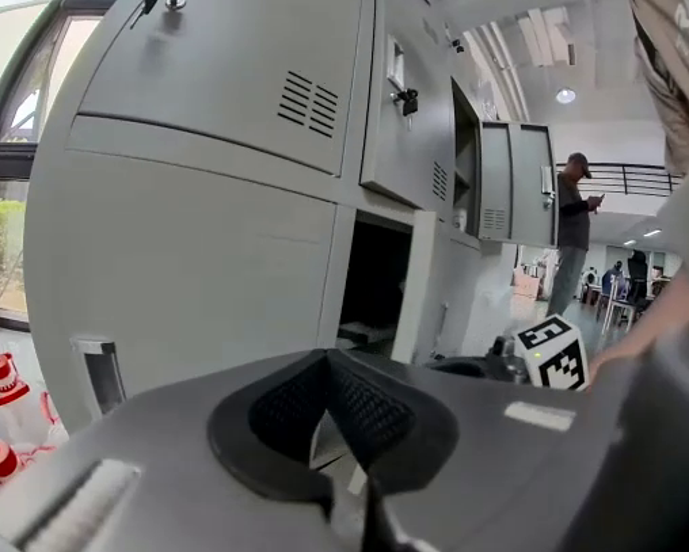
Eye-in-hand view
Question: So how far is the point at (453, 170) from the point at (361, 170) in mm? Answer in JSON.
Answer: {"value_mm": 302}

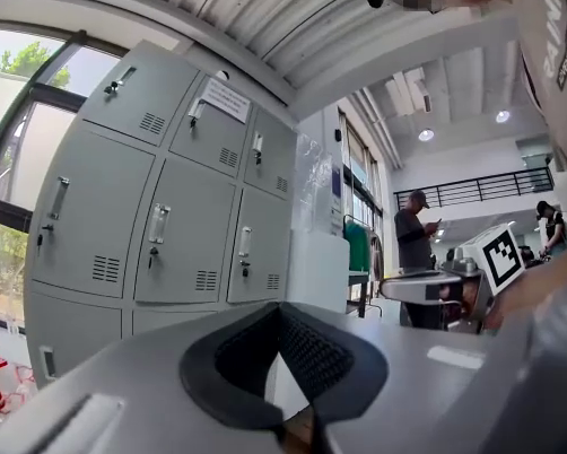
Question: So how far is the point at (365, 158) from the point at (250, 183) in mm? Answer in JSON.
Answer: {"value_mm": 5595}

